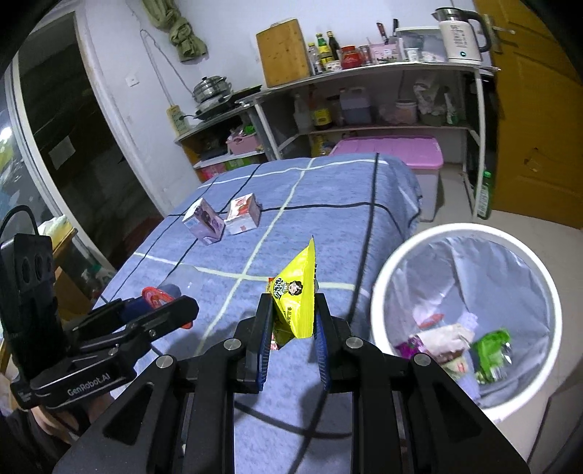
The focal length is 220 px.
point-to-point distance point (145, 144)–point (241, 215) (mm): 1308
depth reading for point (461, 212) (mm): 886
point (148, 303) distance from viewpoint (mm): 154
foreground pick, point (268, 218) vs point (177, 71): point (268, 218)
measured depth of point (145, 144) (mm): 1137
line length point (177, 71) to point (461, 212) (mm): 2062
